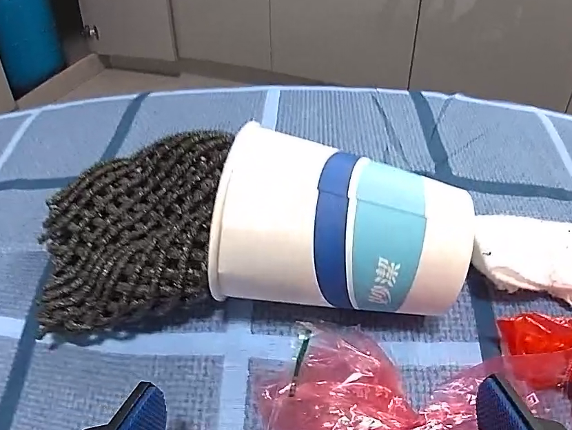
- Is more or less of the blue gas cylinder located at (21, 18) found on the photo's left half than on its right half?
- More.
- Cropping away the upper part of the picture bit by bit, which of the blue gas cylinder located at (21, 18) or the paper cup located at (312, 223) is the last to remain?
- The paper cup.
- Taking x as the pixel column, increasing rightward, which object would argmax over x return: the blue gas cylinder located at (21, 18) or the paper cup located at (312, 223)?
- The paper cup.
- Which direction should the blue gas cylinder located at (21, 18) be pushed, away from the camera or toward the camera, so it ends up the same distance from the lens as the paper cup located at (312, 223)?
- Toward the camera.
